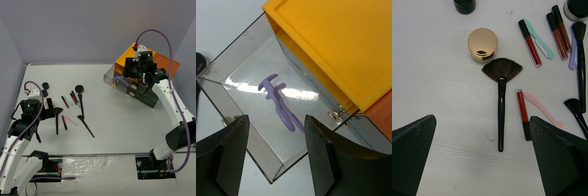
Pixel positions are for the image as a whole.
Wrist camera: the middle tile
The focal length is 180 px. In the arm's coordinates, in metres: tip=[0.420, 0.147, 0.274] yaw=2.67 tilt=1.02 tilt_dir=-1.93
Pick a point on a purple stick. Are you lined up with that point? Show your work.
Purple stick: pixel (279, 101)
Going straight down, the gripper lands at: (299, 119)
Error right in the picture ≈ -0.045 m
Error up in the picture ≈ 0.043 m
Picture right, in the arm's axes = (cos(yaw), sin(yaw)) = (cos(2.67), sin(2.67)) = (-0.891, 0.454)
Picture up, in the arm's axes = (-sin(yaw), cos(yaw)) = (-0.454, -0.891)
Move = error right × picture right + error up × picture up = -0.045 × (-0.891, 0.454) + 0.043 × (-0.454, -0.891) = (0.021, -0.059) m
New position = tip + move = (0.420, 0.147) + (0.021, -0.059) = (0.441, 0.088) m
Distance to move = √(0.021² + (-0.059)²) = 0.063 m
Lined up (within 0.02 m)? 0.063 ≥ 0.02, so no
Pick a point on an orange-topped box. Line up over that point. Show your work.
Orange-topped box: pixel (346, 34)
Going straight down, the gripper lands at: (299, 119)
Error right in the picture ≈ 0.068 m
Error up in the picture ≈ 0.087 m
Picture right, in the arm's axes = (cos(yaw), sin(yaw)) = (cos(2.67), sin(2.67)) = (-0.891, 0.454)
Picture up, in the arm's axes = (-sin(yaw), cos(yaw)) = (-0.454, -0.891)
Move = error right × picture right + error up × picture up = 0.068 × (-0.891, 0.454) + 0.087 × (-0.454, -0.891) = (-0.100, -0.047) m
New position = tip + move = (0.420, 0.147) + (-0.100, -0.047) = (0.320, 0.100) m
Distance to move = √((-0.100)² + (-0.047)²) = 0.110 m
Already lined up (within 0.02 m)? 0.110 ≥ 0.02, so no
